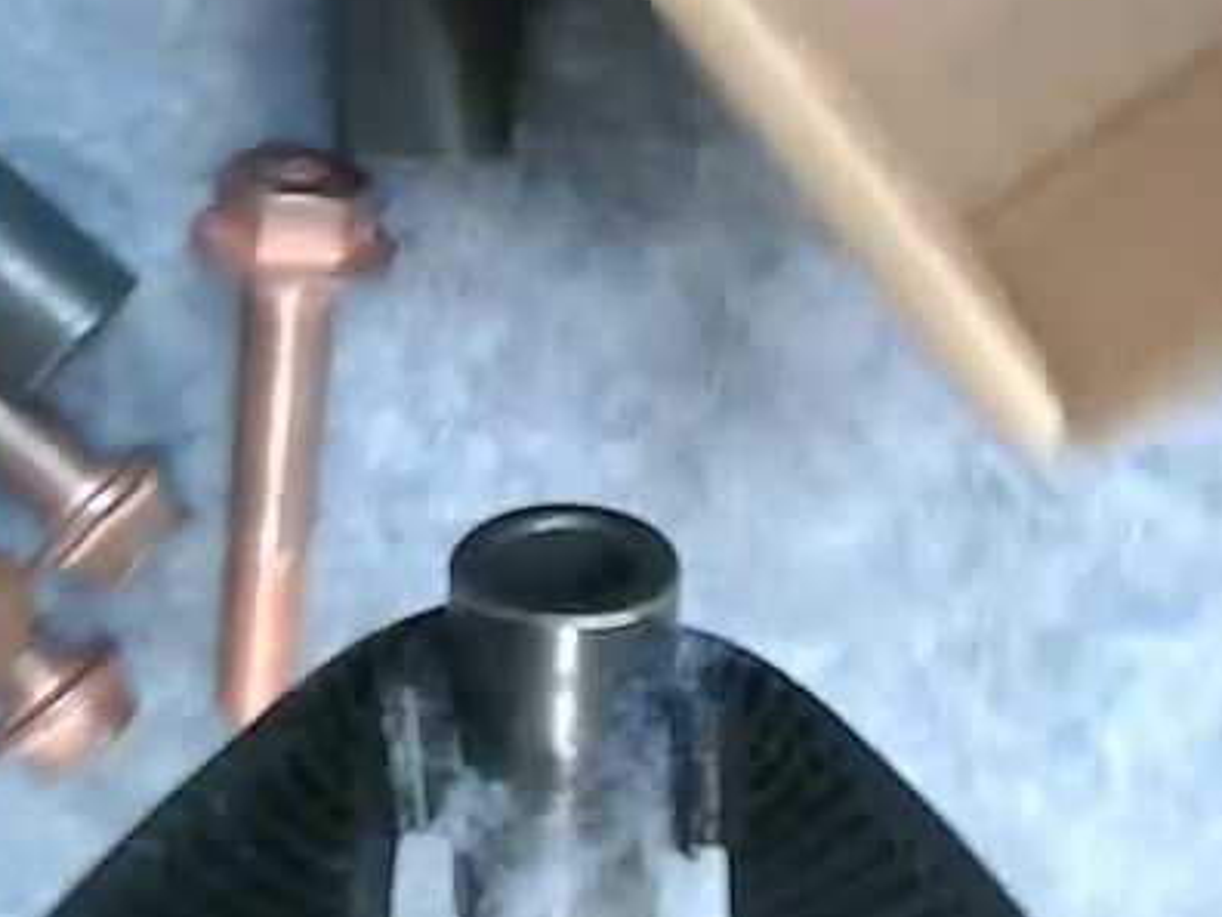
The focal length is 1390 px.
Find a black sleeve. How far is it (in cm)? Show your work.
Pixel: (563, 702)
Edges: (390, 734), (717, 734)
Size in pixels = 717 - 390 = 327 px
True size ≈ 2.7 cm
Distance = focal length × true size / size in pixels = 1390 × 2.7 / 327 = 11.5 cm
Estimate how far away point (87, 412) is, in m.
0.161
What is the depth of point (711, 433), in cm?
15.9
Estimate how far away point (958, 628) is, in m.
0.169
